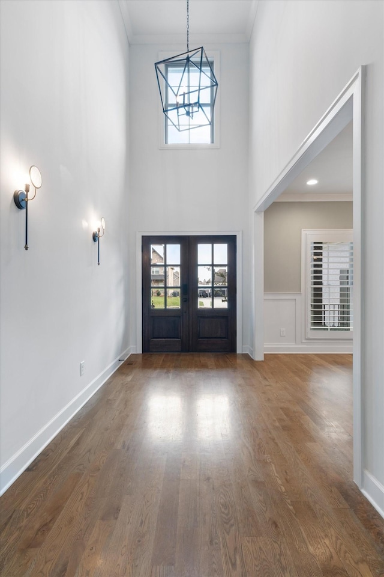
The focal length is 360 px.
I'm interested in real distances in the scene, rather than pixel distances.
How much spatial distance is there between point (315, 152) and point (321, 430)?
2.23 metres

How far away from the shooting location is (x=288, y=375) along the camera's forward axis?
4.58 metres

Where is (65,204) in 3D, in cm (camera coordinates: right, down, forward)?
(-108, -71, 306)

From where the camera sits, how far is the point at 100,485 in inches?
80.6

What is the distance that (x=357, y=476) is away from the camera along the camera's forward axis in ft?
6.53

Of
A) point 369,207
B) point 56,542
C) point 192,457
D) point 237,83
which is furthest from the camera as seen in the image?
point 237,83

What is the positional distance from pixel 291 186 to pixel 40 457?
191 inches

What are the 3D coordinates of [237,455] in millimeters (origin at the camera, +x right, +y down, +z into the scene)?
(303, 1118, 2402)

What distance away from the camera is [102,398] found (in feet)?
12.0

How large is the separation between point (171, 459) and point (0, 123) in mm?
2279

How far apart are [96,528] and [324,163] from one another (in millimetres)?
4345

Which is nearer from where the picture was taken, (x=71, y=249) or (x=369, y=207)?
(x=369, y=207)

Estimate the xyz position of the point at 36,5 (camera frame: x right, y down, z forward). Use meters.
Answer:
(-1.07, -1.95, 2.48)

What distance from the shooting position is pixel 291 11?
3365mm

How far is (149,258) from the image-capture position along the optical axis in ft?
20.2

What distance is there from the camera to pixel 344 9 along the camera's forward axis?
2.15 m

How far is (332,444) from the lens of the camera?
2.56m

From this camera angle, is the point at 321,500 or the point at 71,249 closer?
the point at 321,500

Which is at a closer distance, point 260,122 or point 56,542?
point 56,542

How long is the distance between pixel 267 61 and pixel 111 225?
288 centimetres

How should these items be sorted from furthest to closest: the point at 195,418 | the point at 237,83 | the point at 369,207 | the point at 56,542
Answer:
the point at 237,83 > the point at 195,418 > the point at 369,207 > the point at 56,542

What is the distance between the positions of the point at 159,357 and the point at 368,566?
4442mm

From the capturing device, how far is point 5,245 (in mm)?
2094
